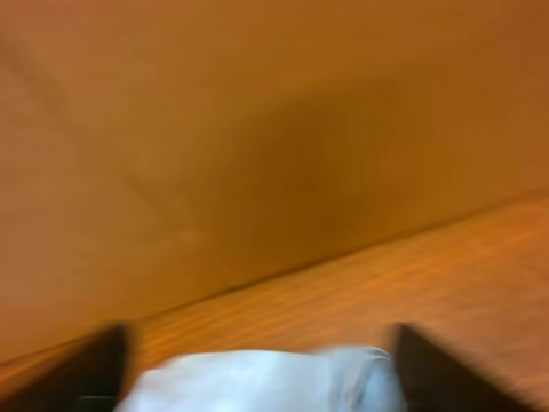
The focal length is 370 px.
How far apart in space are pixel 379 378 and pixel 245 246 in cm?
15.0

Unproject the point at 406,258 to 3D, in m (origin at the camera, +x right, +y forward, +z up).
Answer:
(0.122, 0.349, -0.048)

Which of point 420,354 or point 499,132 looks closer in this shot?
point 420,354

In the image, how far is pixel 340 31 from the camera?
7.32 inches

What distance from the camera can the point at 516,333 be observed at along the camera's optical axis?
0.951ft

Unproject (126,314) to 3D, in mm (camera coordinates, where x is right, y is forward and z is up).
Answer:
(-150, 368, -109)

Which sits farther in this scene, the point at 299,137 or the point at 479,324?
the point at 479,324

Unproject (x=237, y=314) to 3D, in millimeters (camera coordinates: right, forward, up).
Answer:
(-37, 364, -106)

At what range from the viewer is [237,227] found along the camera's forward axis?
296mm

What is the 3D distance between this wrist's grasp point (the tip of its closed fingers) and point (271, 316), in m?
0.27

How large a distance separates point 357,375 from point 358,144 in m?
0.18

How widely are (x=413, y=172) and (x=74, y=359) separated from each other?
0.883 feet

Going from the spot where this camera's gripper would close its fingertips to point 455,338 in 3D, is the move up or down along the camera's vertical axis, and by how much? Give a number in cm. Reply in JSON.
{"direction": "down", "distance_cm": 7.1}

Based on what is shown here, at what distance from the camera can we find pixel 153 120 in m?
0.20

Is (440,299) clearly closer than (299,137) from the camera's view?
No

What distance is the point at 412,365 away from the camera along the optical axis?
0.252ft

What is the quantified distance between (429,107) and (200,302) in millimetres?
278

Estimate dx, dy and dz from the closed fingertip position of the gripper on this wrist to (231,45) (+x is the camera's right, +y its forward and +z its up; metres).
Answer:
(-0.017, 0.083, 0.112)

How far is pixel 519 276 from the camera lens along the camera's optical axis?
0.31m

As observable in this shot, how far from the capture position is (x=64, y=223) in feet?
0.81

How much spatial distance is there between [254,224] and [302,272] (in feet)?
0.32

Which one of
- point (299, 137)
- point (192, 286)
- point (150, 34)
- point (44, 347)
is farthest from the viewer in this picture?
point (44, 347)

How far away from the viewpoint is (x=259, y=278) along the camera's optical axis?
1.219ft

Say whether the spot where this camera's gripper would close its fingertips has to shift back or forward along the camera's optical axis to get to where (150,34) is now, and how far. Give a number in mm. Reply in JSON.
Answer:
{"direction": "forward", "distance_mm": 70}

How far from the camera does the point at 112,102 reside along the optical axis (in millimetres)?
185

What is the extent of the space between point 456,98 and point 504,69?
0.098ft

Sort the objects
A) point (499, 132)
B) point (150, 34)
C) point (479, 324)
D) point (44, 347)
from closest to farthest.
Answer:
point (150, 34)
point (499, 132)
point (479, 324)
point (44, 347)
